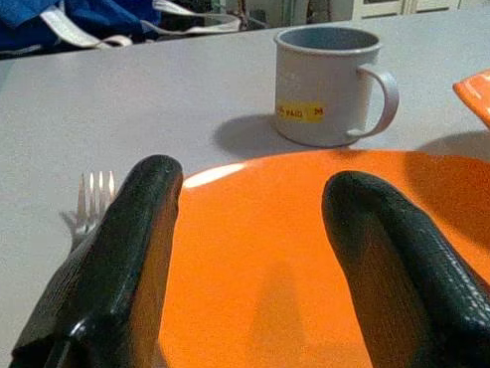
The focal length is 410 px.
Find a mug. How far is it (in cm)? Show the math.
Location: (326, 70)
Opposite edges: (275, 87), (396, 85)
Size in pixels = √((396 - 275)² + (87 - 85)²) = 121 px
True size ≈ 9.3 cm
Depth = focal length · true size / size in pixels = 410 · 9.3 / 121 = 31.5 cm
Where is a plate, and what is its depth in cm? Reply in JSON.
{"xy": [259, 319], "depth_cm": 17.5}
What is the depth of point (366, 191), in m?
0.09
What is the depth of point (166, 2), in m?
0.78
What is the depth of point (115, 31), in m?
0.72
